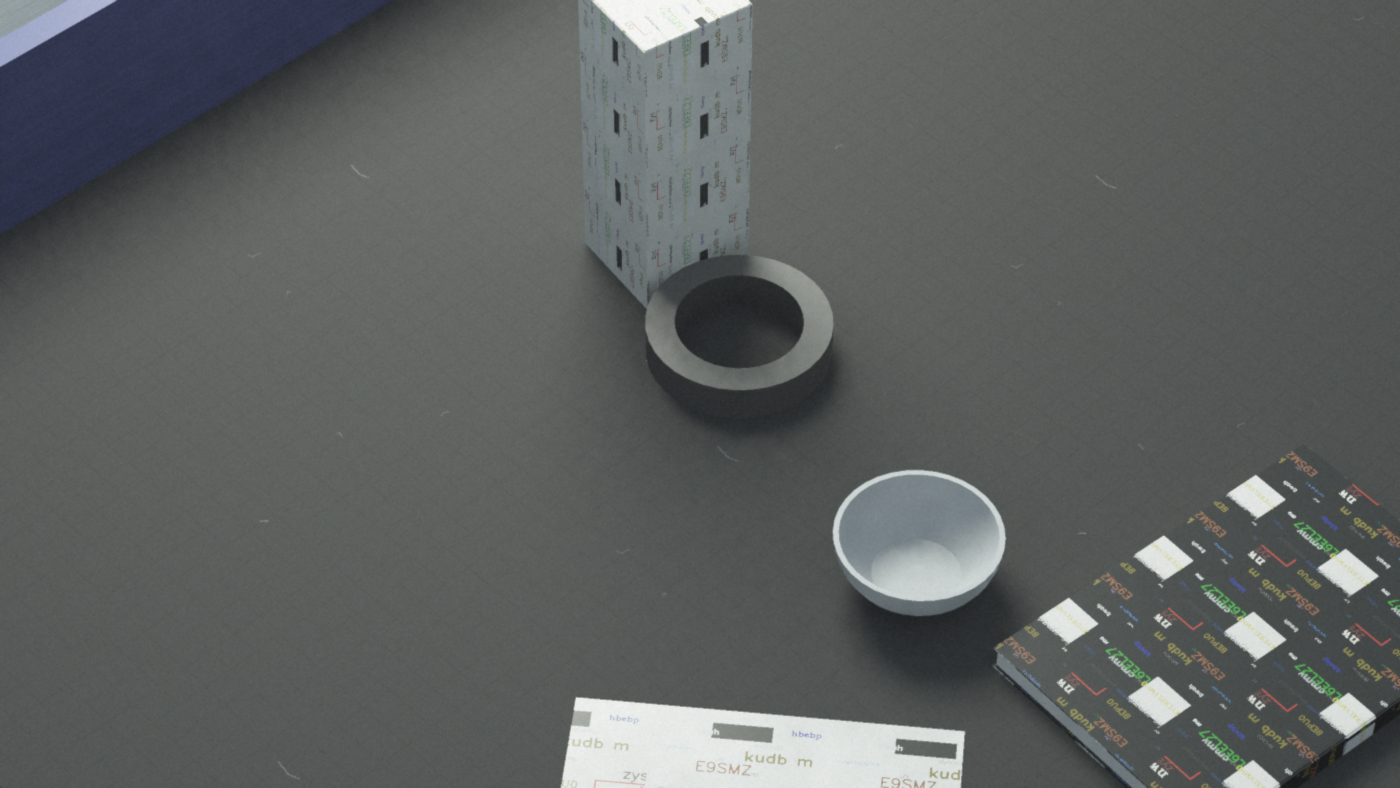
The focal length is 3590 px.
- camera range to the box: 2.04 metres
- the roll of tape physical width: 0.11 metres
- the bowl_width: 0.09 metres
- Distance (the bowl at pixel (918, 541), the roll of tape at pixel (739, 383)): 0.14 metres
